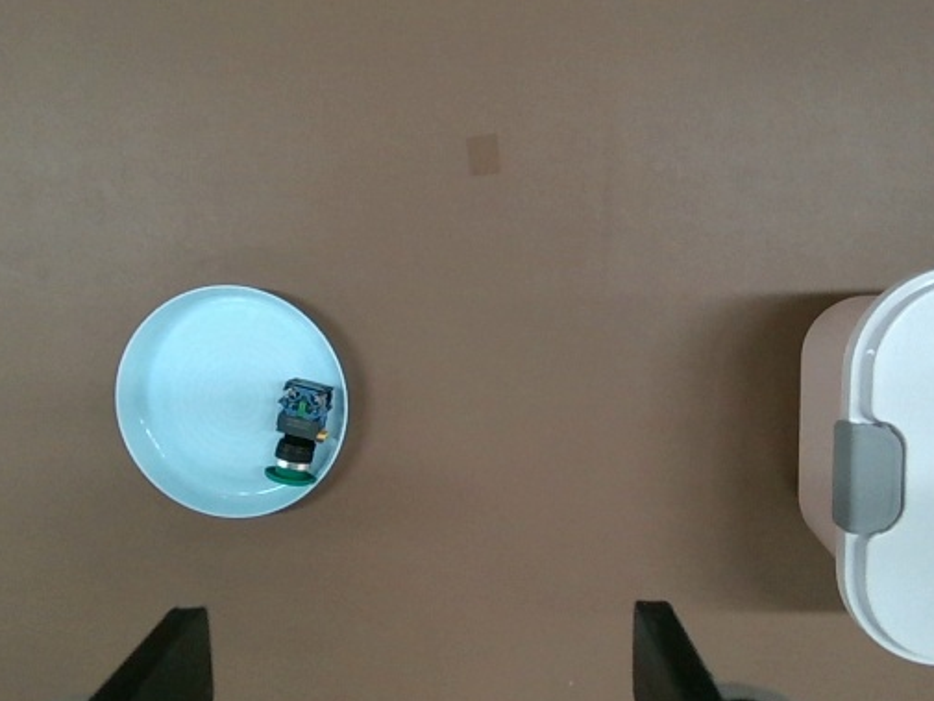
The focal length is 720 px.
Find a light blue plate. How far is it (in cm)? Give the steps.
Pixel: (204, 370)
Opposite edges: (152, 481), (310, 323)
Size in pixels = √((310 - 152)² + (481 - 323)²) = 223 px
True size ≈ 18.1 cm
Depth = focal length × true size / size in pixels = 720 × 18.1 / 223 = 58.4 cm
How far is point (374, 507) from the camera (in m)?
0.580
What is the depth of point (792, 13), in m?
0.525
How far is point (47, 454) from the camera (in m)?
0.590
